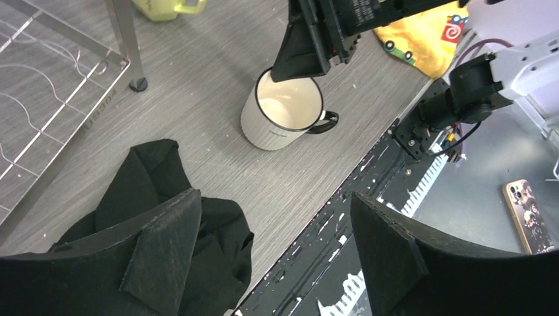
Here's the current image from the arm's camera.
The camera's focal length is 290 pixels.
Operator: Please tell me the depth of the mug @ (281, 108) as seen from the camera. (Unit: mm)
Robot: 402
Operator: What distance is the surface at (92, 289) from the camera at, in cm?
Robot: 6.2
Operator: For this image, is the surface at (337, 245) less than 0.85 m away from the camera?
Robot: yep
